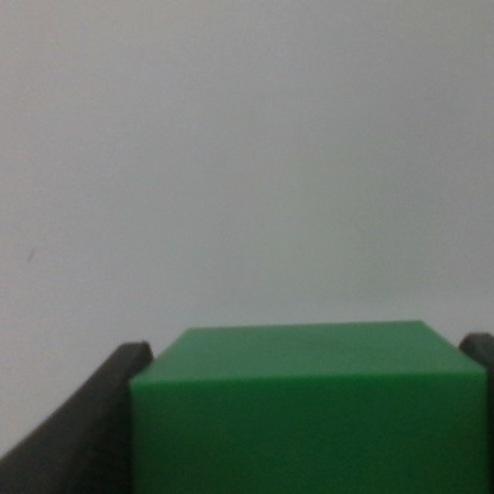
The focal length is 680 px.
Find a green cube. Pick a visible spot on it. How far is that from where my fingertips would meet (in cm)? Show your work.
Where the fingertips would meet: at (320, 389), depth: about 11.9 cm
Green cube: at (332, 408), depth: about 10.0 cm
Ahead = object depth - fingertip depth = 10.0 - 11.9 = -1.9 cm
Right of the fingertips: about 0.1 cm
Down from the fingertips: about -0.2 cm
Straight-line distance = sqrt(ahead^2 + right^2 + down^2) = sqrt((-1.9)^2 + 0.1^2 + (-0.2)^2) = 1.9 cm
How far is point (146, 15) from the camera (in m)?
0.190
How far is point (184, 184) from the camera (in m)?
0.191
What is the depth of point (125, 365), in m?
0.109
